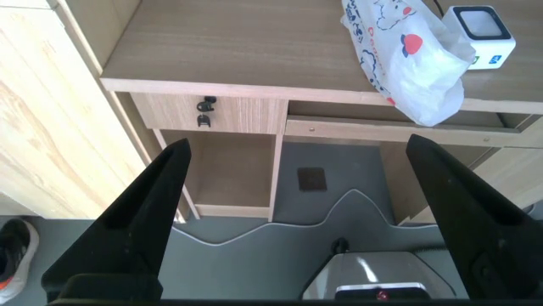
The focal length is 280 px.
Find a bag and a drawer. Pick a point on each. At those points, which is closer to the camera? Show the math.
Bag: at (416, 56), depth: about 35.3 cm
Drawer: at (242, 115), depth: about 51.7 cm
Comparison: 35.3 < 51.7
Closer: bag
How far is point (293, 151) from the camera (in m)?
1.19
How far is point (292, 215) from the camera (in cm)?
103.0
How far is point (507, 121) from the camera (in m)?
0.57
